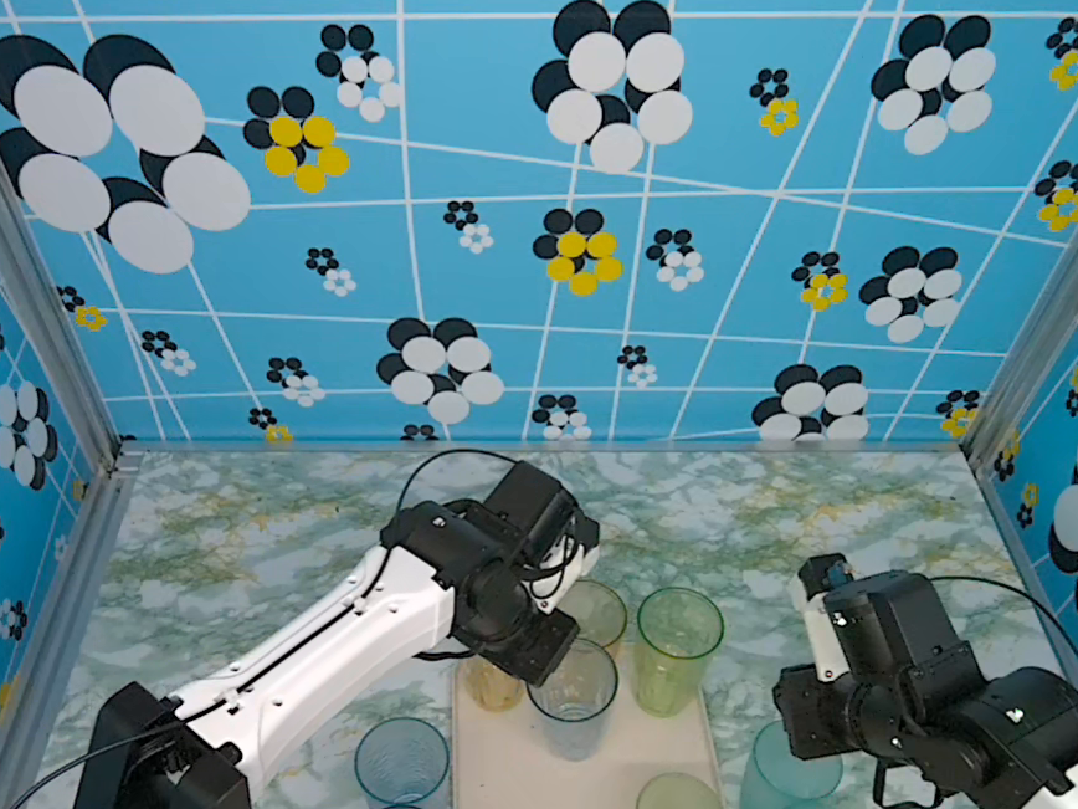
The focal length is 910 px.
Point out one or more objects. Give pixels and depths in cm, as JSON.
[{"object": "green clear glass", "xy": [701, 625], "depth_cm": 90.7}]
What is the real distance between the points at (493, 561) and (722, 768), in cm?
46.0
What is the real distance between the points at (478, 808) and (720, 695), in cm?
29.2
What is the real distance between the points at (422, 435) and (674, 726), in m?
0.536
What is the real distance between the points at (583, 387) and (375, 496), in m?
0.308
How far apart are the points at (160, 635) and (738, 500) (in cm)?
72.7
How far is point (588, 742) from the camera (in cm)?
93.4
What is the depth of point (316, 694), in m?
0.514
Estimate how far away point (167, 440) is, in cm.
127.6
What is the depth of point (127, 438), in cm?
126.7
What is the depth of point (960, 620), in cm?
105.2
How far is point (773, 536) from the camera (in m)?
1.137
